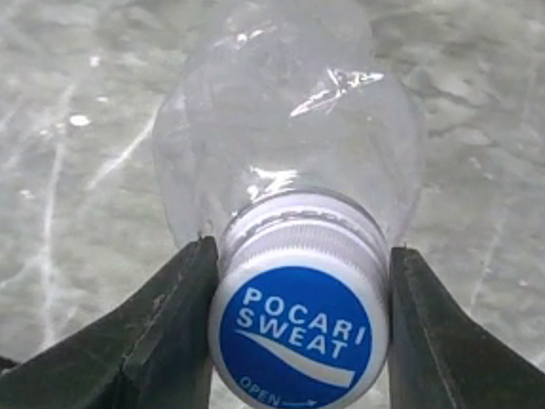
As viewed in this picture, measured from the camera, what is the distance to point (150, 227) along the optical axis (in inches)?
15.73

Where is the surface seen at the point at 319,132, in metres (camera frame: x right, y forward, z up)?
(0.011, 0.178, 0.016)

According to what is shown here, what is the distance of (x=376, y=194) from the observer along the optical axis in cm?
16.9

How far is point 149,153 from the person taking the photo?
1.268 feet

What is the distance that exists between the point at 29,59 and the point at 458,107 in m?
0.194

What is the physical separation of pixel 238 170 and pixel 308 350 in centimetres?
8.6

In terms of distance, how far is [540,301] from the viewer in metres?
0.391

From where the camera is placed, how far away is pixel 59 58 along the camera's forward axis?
0.375 m

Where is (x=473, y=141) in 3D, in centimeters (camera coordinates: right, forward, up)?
(9.2, 36.7, 2.8)

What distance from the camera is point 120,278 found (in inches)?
16.16

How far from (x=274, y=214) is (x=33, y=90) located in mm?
270

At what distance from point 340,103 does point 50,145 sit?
23.8 cm

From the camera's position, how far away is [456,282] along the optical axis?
392mm

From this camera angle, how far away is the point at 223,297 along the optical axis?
0.120 metres

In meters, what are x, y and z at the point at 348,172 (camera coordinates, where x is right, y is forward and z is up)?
(0.016, 0.170, 0.007)

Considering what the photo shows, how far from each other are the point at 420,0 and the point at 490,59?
1.60 inches

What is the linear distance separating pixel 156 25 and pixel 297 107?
19.7 cm

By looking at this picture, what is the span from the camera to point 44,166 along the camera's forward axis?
1.294 feet
